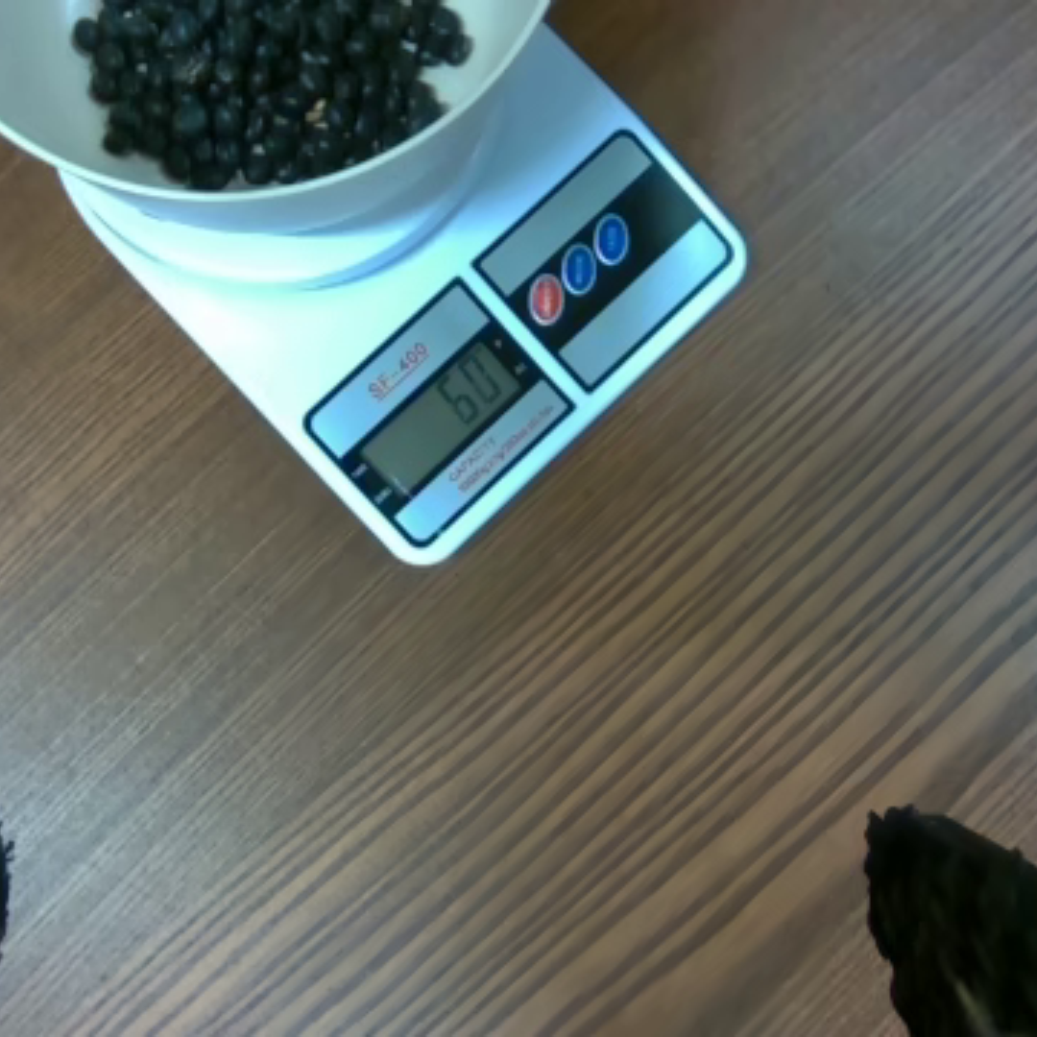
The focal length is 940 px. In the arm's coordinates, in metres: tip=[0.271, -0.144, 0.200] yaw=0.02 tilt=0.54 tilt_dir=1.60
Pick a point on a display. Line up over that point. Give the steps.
Display: at (473, 390)
Going straight down, the gripper lands at: (464, 678)
Offset right in the picture ≈ 0.003 m
Offset up in the picture ≈ 0.091 m
Picture right, in the arm's axes = (cos(yaw), sin(yaw)) = (cos(0.02), sin(0.02)) = (1.000, 0.020)
Picture up, in the arm's axes = (-sin(yaw), cos(yaw)) = (-0.020, 1.000)
Move = offset right * picture right + offset up * picture up = 0.003 * (1.000, 0.020) + 0.091 * (-0.020, 1.000) = (0.001, 0.091) m
Target = tip + move = (0.271, -0.144) + (0.001, 0.091) = (0.272, -0.053) m
Length of the move = sqrt(0.001^2 + 0.091^2) = 0.091 m
Lined up already (within 0.02 m)? 0.091 >= 0.02, so no
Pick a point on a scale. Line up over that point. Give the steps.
Scale: at (436, 332)
Going straight down, the gripper lands at: (464, 678)
Offset right in the picture ≈ -0.009 m
Offset up in the picture ≈ 0.108 m
Picture right, in the arm's axes = (cos(yaw), sin(yaw)) = (cos(0.02), sin(0.02)) = (1.000, 0.020)
Picture up, in the arm's axes = (-sin(yaw), cos(yaw)) = (-0.020, 1.000)
Move = offset right * picture right + offset up * picture up = -0.009 * (1.000, 0.020) + 0.108 * (-0.020, 1.000) = (-0.011, 0.108) m
Target = tip + move = (0.271, -0.144) + (-0.011, 0.108) = (0.260, -0.036) m
Length of the move = sqrt((-0.011)^2 + 0.108^2) = 0.109 m
Lined up already (within 0.02 m)? 0.109 >= 0.02, so no
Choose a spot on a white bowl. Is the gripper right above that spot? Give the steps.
White bowl: at (1, 53)
Going straight down, the gripper lands at: (464, 678)
Offset right in the picture ≈ -0.123 m
Offset up in the picture ≈ 0.168 m
Picture right, in the arm's axes = (cos(yaw), sin(yaw)) = (cos(0.02), sin(0.02)) = (1.000, 0.020)
Picture up, in the arm's axes = (-sin(yaw), cos(yaw)) = (-0.020, 1.000)
Move = offset right * picture right + offset up * picture up = -0.123 * (1.000, 0.020) + 0.168 * (-0.020, 1.000) = (-0.126, 0.166) m
Target = tip + move = (0.271, -0.144) + (-0.126, 0.166) = (0.145, 0.022) m
Length of the move = sqrt((-0.126)^2 + 0.166^2) = 0.208 m
Lined up (within 0.02 m)? 0.208 >= 0.02, so no
